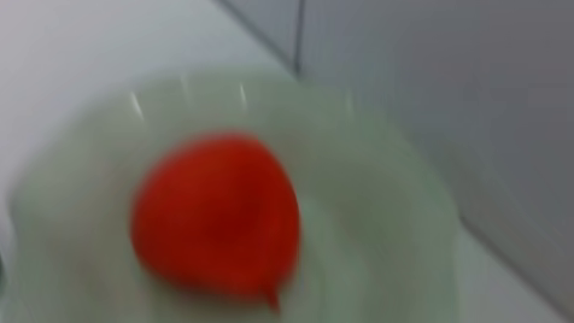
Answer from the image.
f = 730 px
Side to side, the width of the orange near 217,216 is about 8.4 cm.
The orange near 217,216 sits 35.2 cm from the camera.
